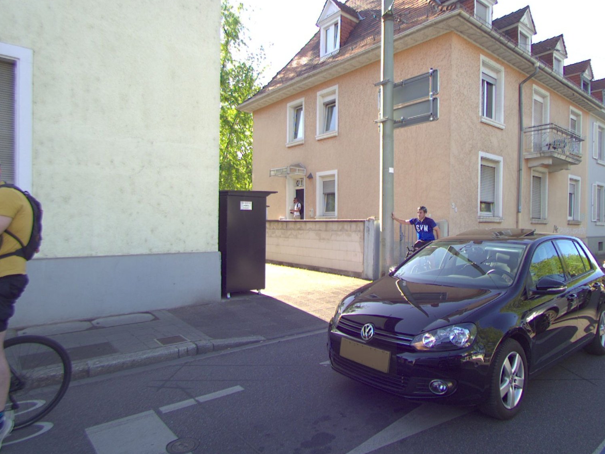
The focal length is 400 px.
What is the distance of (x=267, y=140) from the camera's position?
20.0m

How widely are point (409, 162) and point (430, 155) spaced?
81cm

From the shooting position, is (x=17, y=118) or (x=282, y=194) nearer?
(x=17, y=118)

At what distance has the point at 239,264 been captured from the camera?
7.57m

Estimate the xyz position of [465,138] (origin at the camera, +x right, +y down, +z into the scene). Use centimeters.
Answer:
(517, -269, 1236)

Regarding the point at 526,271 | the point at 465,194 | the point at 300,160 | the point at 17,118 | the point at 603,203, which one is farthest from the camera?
the point at 603,203

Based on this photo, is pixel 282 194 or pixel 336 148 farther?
pixel 282 194

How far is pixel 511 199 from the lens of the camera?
566 inches

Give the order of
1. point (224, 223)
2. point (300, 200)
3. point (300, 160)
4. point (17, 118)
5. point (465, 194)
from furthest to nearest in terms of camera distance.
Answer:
point (300, 200) > point (300, 160) > point (465, 194) > point (224, 223) > point (17, 118)

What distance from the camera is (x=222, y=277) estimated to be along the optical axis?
24.1 ft

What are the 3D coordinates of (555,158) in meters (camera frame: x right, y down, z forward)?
(10.25, -2.66, 15.72)

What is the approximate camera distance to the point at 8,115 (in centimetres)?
553

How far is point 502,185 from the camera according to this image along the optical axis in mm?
13942

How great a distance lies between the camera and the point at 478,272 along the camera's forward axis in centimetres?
510

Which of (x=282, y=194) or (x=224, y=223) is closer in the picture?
(x=224, y=223)

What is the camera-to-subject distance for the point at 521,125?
14.8 metres

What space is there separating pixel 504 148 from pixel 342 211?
6246 millimetres

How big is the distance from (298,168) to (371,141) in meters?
4.39

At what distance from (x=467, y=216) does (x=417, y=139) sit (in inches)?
113

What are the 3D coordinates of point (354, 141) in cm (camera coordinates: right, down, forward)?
(197, -315, 1519)

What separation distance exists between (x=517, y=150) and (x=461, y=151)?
13.1 feet

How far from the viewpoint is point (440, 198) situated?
12.2 m

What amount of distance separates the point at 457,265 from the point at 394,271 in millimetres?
1230
